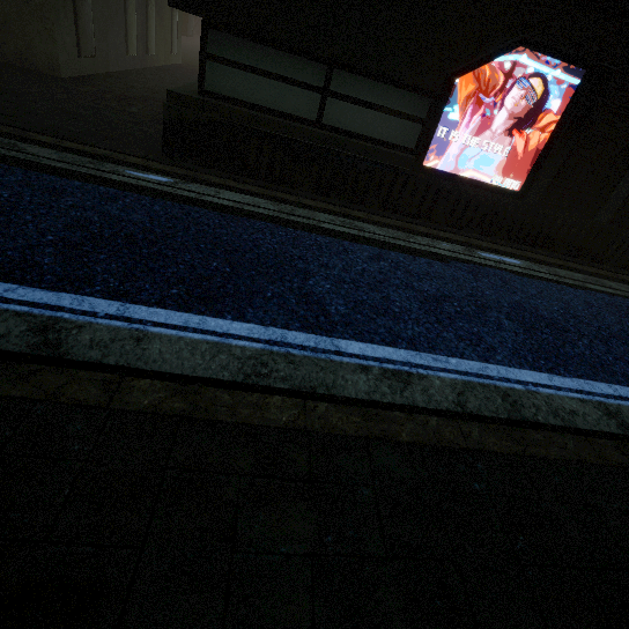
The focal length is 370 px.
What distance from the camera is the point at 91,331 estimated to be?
2.80m

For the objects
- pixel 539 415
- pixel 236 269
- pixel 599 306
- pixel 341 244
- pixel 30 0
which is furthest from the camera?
pixel 30 0

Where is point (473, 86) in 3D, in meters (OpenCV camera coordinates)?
(2.54, -3.64, 6.02)

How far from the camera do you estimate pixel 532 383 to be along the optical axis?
12.0ft

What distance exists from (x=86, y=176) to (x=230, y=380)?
13.5 feet

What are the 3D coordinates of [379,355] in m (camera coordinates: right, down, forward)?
(0.61, 0.39, 3.42)

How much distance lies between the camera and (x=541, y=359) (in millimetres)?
4095

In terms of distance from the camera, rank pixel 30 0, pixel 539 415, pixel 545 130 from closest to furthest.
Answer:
pixel 539 415 < pixel 545 130 < pixel 30 0

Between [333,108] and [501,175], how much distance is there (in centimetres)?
326

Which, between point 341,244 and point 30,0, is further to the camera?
point 30,0

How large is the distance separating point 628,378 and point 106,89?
12.2 meters

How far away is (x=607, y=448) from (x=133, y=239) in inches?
195

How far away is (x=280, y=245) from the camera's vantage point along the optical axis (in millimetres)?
4830

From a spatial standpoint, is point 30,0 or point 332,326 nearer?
point 332,326

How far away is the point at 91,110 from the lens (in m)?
7.70

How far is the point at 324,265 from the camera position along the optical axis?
4.68 metres

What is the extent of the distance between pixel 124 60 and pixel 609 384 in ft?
52.2

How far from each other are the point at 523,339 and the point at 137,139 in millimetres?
7102

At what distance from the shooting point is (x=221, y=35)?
230 inches

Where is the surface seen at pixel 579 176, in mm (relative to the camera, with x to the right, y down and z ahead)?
(4898, -2536, 6837)

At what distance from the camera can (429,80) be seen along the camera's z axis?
19.5ft

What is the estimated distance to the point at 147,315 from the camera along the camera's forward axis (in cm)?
310
